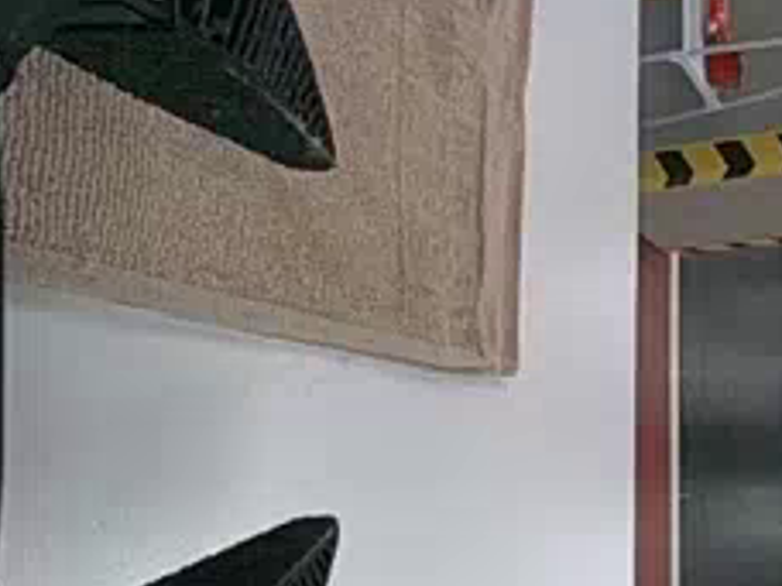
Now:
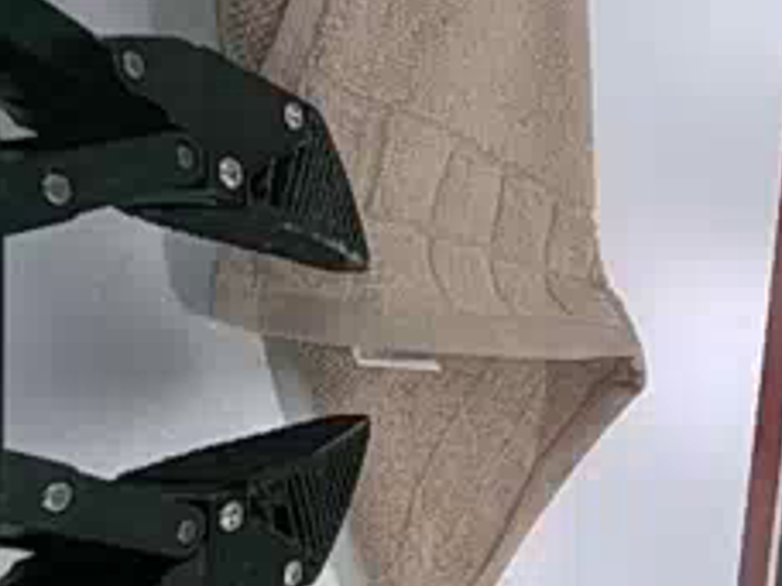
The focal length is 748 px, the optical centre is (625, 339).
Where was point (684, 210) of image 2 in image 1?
out of view
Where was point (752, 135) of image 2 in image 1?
[602, 560]
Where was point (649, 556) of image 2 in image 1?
out of view
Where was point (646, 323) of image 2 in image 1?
out of view
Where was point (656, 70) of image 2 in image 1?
[509, 552]
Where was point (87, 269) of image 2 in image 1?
out of view
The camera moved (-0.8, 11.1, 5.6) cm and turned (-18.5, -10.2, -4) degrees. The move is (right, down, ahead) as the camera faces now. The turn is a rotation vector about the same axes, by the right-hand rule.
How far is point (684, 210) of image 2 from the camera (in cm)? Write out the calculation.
Match in image 1: out of view, so can't triangulate
Depth by eye ≈ 40.8 cm
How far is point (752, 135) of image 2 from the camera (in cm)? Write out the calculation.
Match in image 1: (602, 560)
Lens distortion: small
Without the rotation = (602, 560) rotated by (18.5, 10.2, 4) degrees = (729, 315)
Parallax in y = 315 - 135 = 180 px
Pixels from centre = 315 - 339 = -24 px
Depth = (focal length · move down - pixels from centre · move ahead) / parallax = (748 · 11.1 - (-24) · 5.6) / 180 = (8302.8 - (-134.4)) / 180 = 8437.2 / 180 = 46.9 cm
